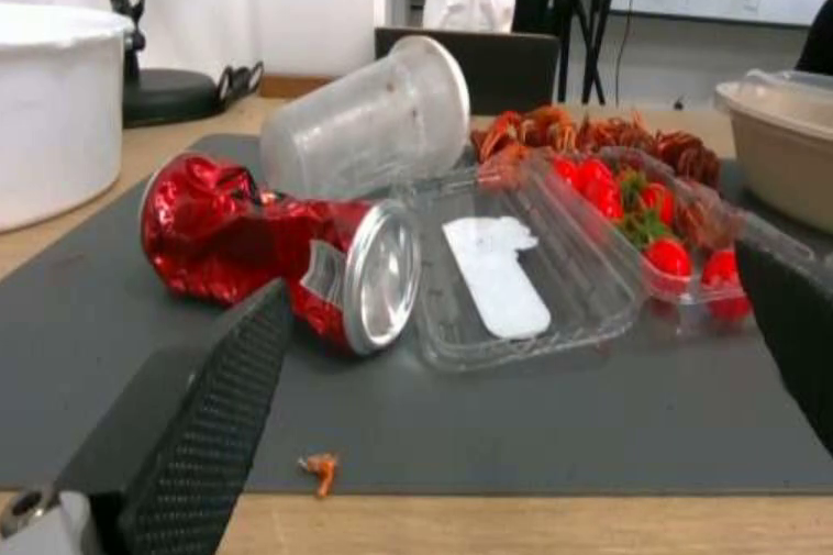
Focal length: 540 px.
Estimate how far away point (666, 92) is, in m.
2.71
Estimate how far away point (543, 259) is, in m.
0.32
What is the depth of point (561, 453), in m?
0.20
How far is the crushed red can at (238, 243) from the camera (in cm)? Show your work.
Actual size ≈ 14.0 cm
Edge pixels: (139, 220), (417, 286)
Size in the image = √((417 − 139)² + (286 − 220)²) = 286 px
Depth = focal length × actual size ÷ size in the image = 540 × 14.0 ÷ 286 = 26.4 cm
